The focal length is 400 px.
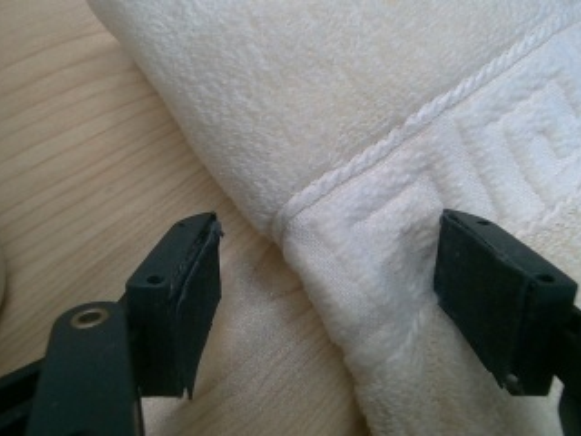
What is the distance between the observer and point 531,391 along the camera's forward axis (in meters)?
0.073

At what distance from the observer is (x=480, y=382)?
8.8 centimetres

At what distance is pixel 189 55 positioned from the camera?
0.316ft

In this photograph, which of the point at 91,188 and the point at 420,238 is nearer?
the point at 420,238

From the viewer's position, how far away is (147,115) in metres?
0.144

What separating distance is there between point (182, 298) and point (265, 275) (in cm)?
5.0

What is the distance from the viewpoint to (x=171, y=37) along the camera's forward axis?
0.316 feet

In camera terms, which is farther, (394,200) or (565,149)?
(565,149)

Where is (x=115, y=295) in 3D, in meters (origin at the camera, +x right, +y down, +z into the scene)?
(-0.051, 0.022, 0.113)

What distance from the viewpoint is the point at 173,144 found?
0.139 metres

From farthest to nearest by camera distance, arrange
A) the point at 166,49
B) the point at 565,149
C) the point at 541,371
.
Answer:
the point at 565,149 > the point at 166,49 > the point at 541,371

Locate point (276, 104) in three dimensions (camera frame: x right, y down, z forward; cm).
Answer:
(-0.3, -2.8, 9.7)

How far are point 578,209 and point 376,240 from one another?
0.208 ft

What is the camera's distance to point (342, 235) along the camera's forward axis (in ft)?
0.301

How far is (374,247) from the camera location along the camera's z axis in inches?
3.67

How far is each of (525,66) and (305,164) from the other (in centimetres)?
8.6

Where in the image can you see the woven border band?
(483, 117)

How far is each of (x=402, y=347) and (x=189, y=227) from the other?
55mm
